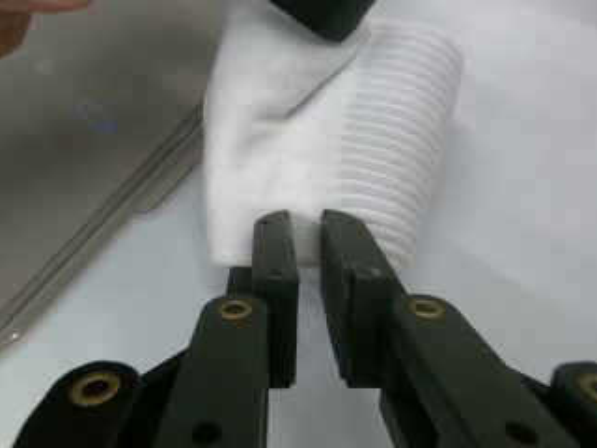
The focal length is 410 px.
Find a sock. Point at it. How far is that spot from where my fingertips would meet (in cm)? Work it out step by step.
Where the fingertips would meet: pixel (305, 247), depth ≈ 11.2 cm
Sock: pixel (346, 120), depth ≈ 10.2 cm
Forward = object depth - fingertip depth = 10.2 - 11.2 = -1.0 cm
Right of the fingertips ≈ 0.9 cm
Down from the fingertips ≈ -3.3 cm
Total distance = √(forward² + right² + down²) = √((-1.0)² + 0.9² + (-3.3)²) = 3.6 cm
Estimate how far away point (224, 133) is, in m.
0.103
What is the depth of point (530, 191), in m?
0.123
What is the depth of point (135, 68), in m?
0.199
